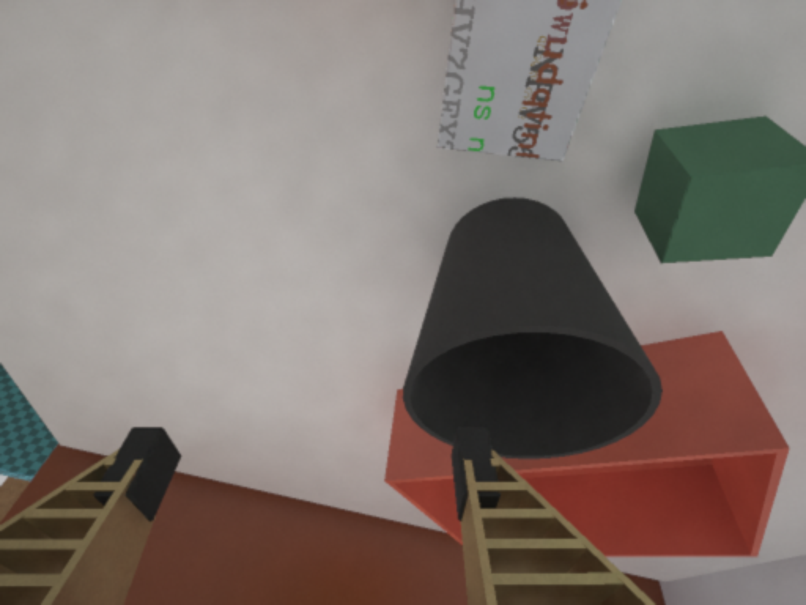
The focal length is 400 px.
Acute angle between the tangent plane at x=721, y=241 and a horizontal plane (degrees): 0
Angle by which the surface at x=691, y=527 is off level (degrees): 90
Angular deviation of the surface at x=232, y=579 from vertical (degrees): 0
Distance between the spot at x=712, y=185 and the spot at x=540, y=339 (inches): 3.9
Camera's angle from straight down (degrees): 46
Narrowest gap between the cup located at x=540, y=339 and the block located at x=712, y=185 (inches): 0.9
